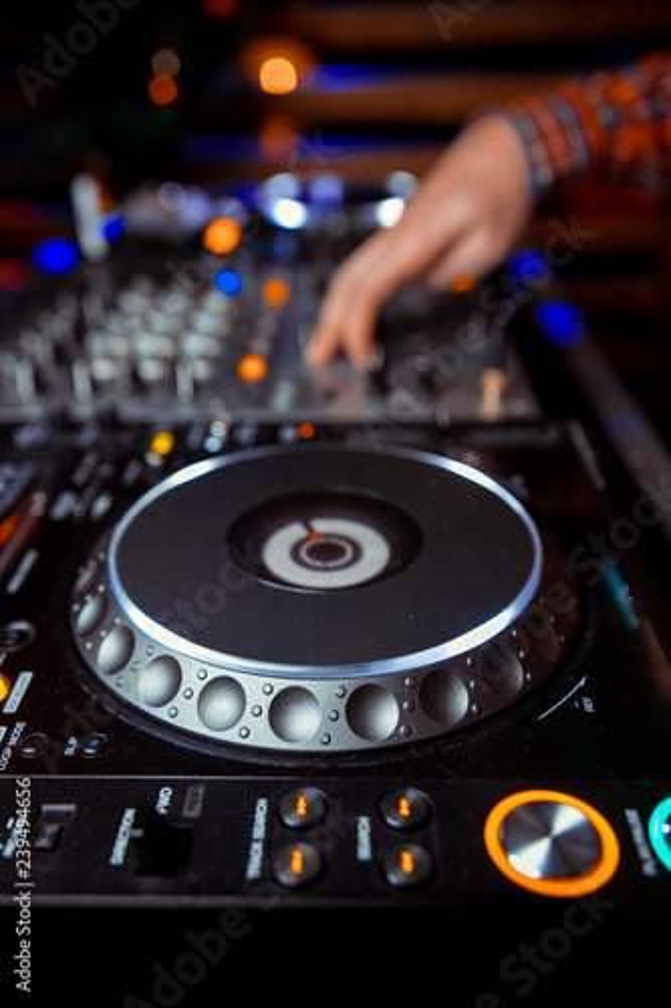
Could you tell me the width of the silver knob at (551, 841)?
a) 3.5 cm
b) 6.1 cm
a
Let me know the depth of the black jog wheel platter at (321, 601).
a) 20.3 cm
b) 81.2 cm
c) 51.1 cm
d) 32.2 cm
c
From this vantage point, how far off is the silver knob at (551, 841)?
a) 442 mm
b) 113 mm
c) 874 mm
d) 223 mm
a
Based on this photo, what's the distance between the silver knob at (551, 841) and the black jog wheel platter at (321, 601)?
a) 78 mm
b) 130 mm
b
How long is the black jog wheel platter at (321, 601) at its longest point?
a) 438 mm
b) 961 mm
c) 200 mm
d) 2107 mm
c
